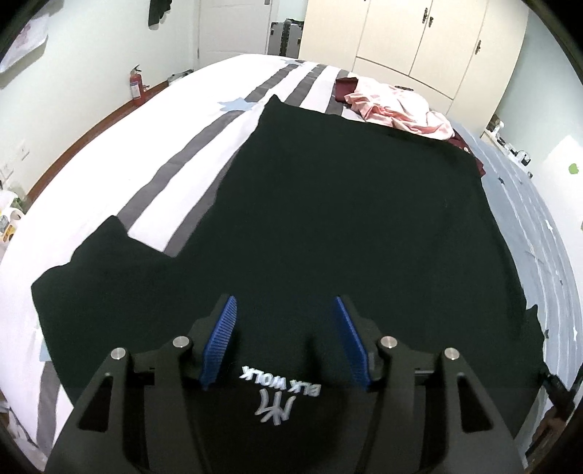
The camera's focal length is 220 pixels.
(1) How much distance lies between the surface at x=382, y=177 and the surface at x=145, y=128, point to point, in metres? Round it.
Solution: approx. 0.47 m
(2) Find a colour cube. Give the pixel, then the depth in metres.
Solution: not found
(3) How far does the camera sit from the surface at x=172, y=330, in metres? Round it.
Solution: approx. 0.16 m
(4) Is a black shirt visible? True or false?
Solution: true
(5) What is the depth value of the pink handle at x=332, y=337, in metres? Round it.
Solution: not in frame
